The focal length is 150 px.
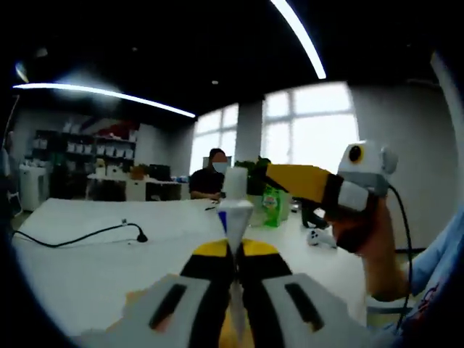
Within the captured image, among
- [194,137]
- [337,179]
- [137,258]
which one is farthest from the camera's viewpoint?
[194,137]

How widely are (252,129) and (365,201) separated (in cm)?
305.7

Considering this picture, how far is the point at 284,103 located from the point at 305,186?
293.7 cm

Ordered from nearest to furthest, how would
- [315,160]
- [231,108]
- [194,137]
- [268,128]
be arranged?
[315,160]
[268,128]
[231,108]
[194,137]

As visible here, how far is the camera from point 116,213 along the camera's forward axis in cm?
53.7

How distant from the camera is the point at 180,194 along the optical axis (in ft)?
9.927

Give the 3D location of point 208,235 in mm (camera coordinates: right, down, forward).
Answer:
(-104, 234, 527)

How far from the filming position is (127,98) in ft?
8.150

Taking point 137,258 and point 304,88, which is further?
point 304,88

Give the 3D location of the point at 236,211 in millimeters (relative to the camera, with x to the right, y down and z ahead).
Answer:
(0, 26, 97)

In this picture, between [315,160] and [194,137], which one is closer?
[315,160]

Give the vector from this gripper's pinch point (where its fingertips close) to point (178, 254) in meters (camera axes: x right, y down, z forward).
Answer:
(-0.157, 0.174, 0.224)

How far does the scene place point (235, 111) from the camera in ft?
11.042

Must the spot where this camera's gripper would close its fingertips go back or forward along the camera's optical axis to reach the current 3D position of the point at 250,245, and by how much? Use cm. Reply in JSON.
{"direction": "back", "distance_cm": 2.8}

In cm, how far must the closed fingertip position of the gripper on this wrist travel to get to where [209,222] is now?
60.5

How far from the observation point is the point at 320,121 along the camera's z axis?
2123 mm

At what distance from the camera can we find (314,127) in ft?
7.222

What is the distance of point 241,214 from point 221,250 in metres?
0.028

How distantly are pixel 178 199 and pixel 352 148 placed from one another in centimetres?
329.7

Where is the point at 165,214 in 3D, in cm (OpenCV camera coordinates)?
(-36.9, 21.7, 71.1)

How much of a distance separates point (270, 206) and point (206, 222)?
0.309 metres

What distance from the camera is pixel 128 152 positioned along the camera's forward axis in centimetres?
381.2

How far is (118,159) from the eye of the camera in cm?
355.2

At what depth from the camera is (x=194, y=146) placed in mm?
4380

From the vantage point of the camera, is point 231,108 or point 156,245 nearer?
point 156,245

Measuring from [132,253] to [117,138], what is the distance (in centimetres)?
477.2

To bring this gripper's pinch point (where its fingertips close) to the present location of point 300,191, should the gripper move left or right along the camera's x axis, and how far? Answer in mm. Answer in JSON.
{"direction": "right", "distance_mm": 51}
